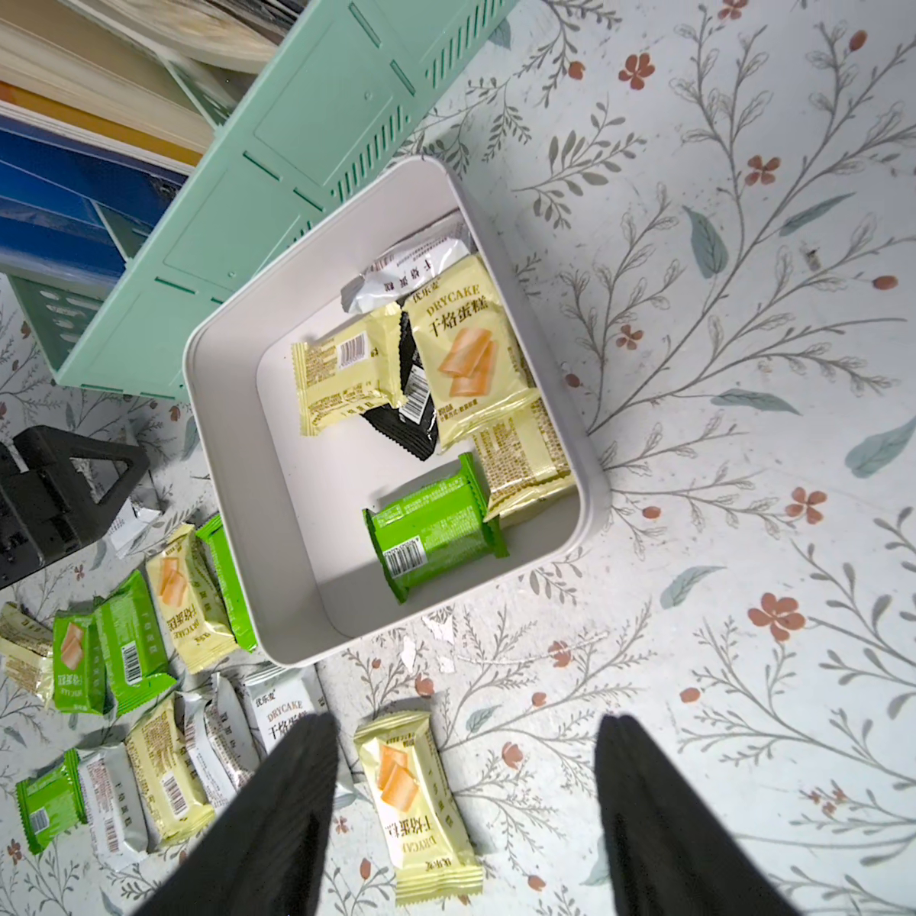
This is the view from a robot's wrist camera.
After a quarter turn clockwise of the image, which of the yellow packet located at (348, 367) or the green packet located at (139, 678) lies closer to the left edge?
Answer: the green packet
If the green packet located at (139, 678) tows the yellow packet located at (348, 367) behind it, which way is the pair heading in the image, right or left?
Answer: left
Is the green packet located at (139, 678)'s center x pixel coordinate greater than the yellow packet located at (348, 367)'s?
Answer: no
